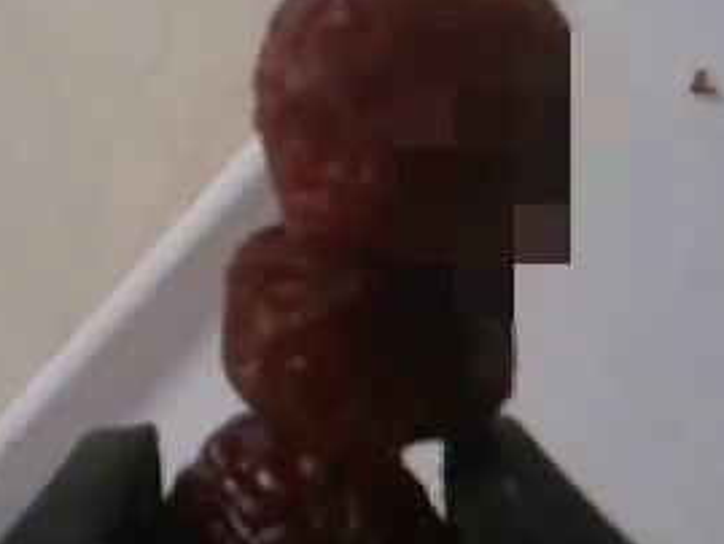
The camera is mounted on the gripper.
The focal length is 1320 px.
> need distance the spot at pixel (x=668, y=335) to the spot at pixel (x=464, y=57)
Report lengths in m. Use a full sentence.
The distance of the spot at pixel (x=668, y=335) from the spot at pixel (x=464, y=57) is about 0.152 meters.
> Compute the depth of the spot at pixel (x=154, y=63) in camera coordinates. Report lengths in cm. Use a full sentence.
The z-distance from the camera to the spot at pixel (x=154, y=63) is 27.4 centimeters.
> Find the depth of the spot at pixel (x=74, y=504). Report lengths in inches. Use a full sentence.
Along the camera's viewing axis, the spot at pixel (x=74, y=504) is 3.9 inches out.
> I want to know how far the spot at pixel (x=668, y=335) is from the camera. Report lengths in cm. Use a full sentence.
Looking through the camera, the spot at pixel (x=668, y=335) is about 24.9 centimeters away.
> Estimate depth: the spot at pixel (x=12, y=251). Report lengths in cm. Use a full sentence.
From the viewpoint of this photo, the spot at pixel (x=12, y=251) is 29.0 centimeters away.
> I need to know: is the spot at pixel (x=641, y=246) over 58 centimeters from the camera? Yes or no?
No
